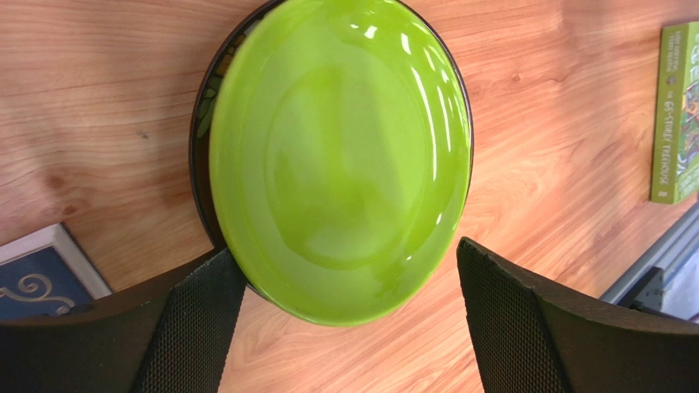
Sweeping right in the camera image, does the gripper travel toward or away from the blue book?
Away from
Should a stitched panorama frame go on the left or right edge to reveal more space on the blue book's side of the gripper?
Left
